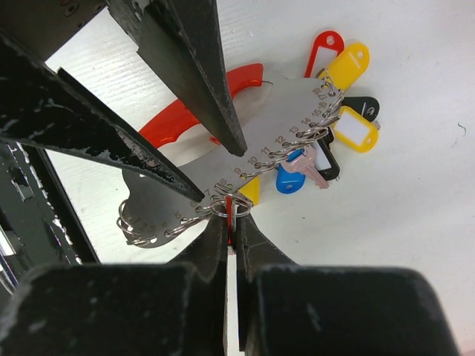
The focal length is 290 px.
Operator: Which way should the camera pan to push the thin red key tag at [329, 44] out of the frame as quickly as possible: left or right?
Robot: left
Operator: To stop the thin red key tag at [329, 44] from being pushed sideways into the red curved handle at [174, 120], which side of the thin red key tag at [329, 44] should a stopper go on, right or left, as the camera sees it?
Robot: left
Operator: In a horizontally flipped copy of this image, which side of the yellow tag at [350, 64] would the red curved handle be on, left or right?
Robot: right
